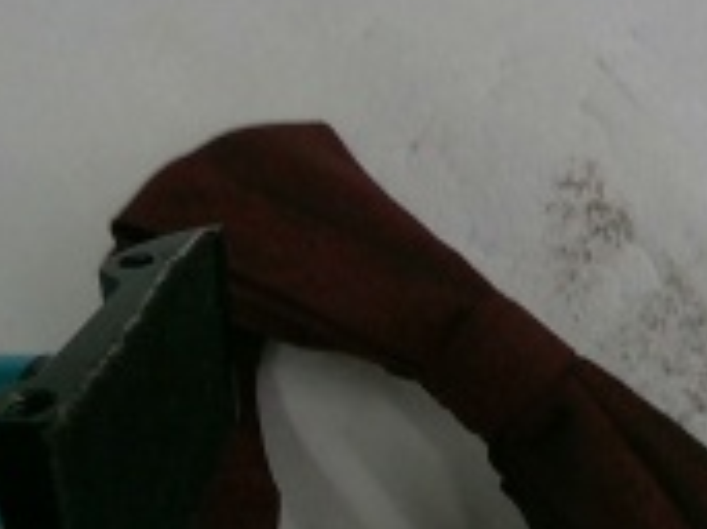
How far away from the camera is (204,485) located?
0.096m

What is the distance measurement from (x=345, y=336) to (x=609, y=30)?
0.096 metres

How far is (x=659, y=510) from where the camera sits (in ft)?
0.343

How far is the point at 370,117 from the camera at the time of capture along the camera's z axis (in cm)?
17.7

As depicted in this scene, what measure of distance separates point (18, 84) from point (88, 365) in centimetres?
12.4

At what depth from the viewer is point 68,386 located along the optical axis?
0.072m

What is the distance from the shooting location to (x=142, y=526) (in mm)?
81

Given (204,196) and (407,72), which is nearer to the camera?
(204,196)

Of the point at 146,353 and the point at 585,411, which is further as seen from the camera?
the point at 585,411

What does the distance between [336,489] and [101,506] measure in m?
0.082

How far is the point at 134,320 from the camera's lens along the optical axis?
8.2 centimetres

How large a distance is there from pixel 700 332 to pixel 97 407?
0.119m

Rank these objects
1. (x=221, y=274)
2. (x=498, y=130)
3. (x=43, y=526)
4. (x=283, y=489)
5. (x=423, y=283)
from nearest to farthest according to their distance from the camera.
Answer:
(x=43, y=526) → (x=221, y=274) → (x=423, y=283) → (x=283, y=489) → (x=498, y=130)

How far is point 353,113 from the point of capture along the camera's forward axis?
177mm

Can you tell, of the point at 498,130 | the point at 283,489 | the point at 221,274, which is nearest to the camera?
the point at 221,274

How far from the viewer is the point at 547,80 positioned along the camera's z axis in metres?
0.178

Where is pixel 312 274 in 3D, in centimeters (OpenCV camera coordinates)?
(-0.6, 0.1, 13.0)

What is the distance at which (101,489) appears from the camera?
0.074m

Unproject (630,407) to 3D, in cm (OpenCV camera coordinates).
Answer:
(3.7, 1.9, 11.6)

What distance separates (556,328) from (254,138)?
0.063 metres

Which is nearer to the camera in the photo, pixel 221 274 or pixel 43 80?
pixel 221 274

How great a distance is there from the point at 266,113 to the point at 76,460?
11.6cm

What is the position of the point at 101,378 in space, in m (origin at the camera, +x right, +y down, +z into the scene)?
(-0.020, 0.009, 0.075)
